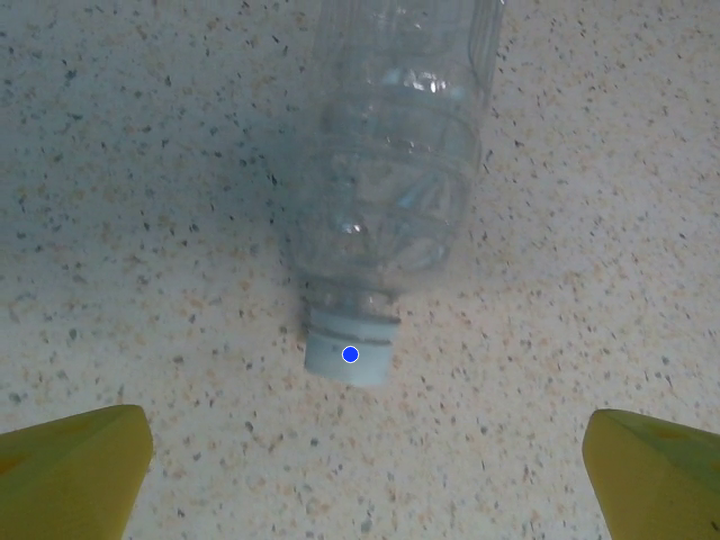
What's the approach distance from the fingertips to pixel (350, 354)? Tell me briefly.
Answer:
4.7 cm ahead.
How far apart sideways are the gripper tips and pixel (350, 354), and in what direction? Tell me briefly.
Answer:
Close to 0.5 cm left.
